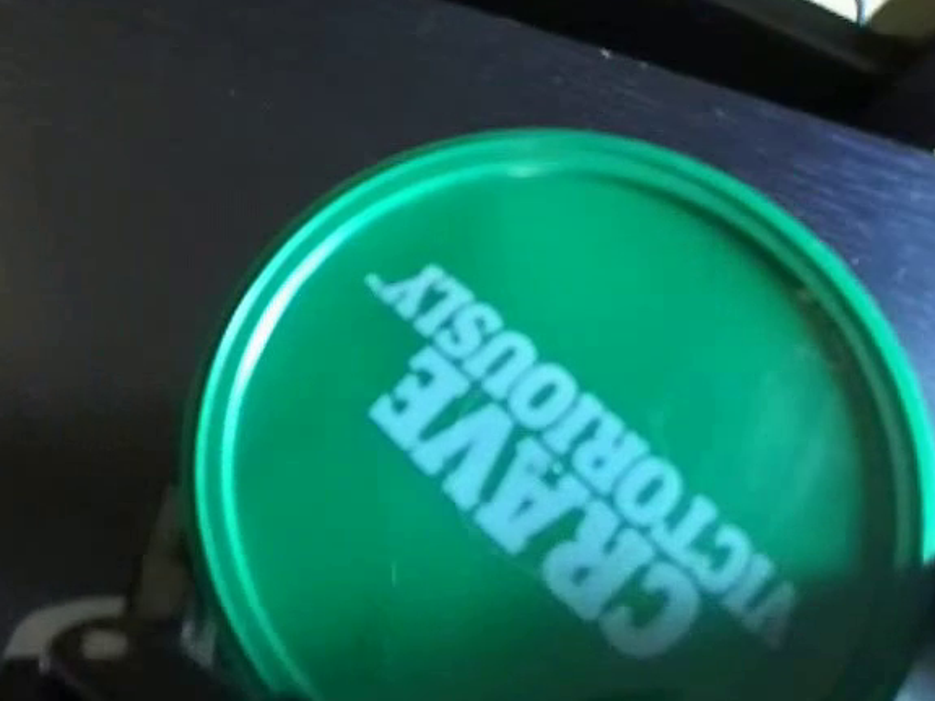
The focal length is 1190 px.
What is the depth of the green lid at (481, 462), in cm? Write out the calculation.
Real size: about 8.8 cm
Endpoints: (191, 479), (931, 438)
Apparent size = sqrt((931 - 191)^2 + (479 - 438)^2) = 741 px
Distance from the camera = focal length * real size / apparent size = 1190 * 8.8 / 741 = 14.1 cm
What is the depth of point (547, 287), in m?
0.147
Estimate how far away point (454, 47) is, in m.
0.360
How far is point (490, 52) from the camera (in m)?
0.362
